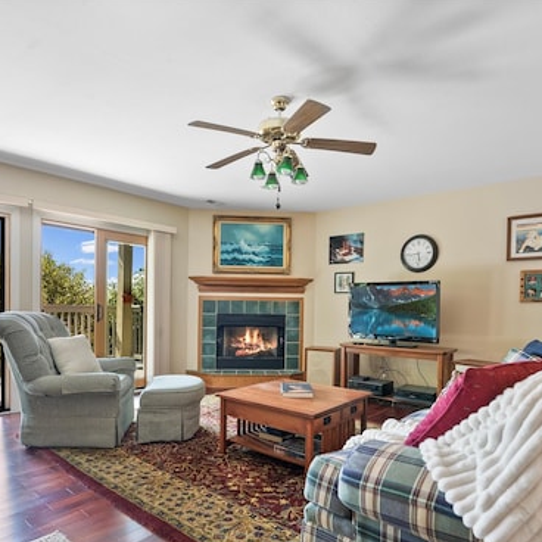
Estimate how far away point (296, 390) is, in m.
2.851
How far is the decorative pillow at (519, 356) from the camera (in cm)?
265.6
